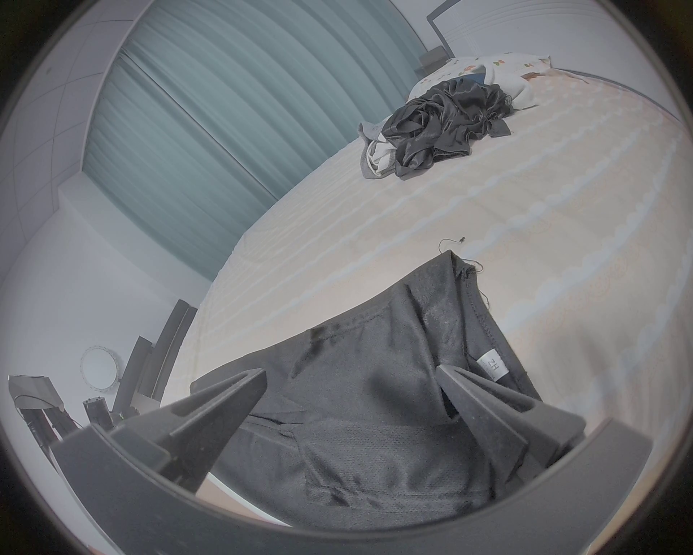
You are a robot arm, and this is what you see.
Question: Who's farther from the camera here, point (380, 202) or point (277, 119)?
Answer: point (277, 119)

Question: camera distance: point (335, 414) less than point (331, 179)? True or false?
Answer: true

Question: Is point (262, 132) less than 55 centimetres from the camera? True or false?
Answer: false

Question: Can you see whether point (230, 139) or point (452, 132) is farther from the camera?
Answer: point (230, 139)

Question: How distant is point (331, 179) from point (277, 119)? Answer in centimetres. A rough figure will do. Don't use digits.
Answer: one hundred four centimetres

